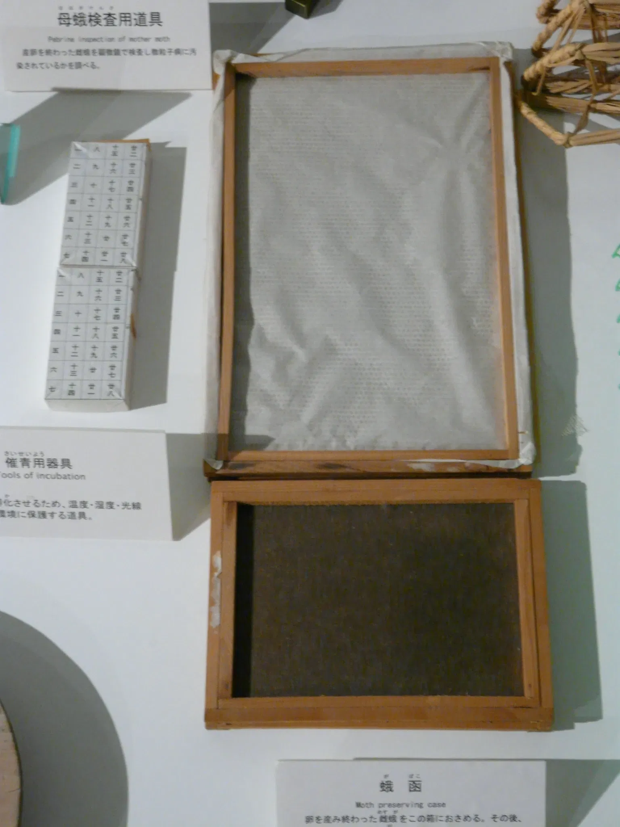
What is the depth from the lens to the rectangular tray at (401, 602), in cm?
128.4
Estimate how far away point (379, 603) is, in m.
1.26
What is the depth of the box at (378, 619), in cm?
128.4
